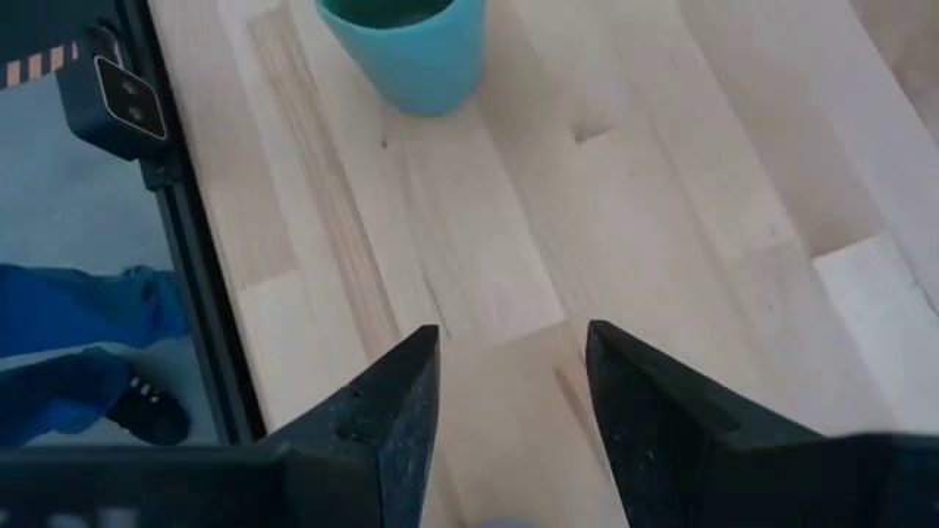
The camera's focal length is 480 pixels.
The planar move that aligns the end effector with the green mug located at (404, 46) is 4.1cm to the left and 7.4cm up.
Along the tool axis, the green mug located at (404, 46) sits beyond the tool tip by 14.6cm.
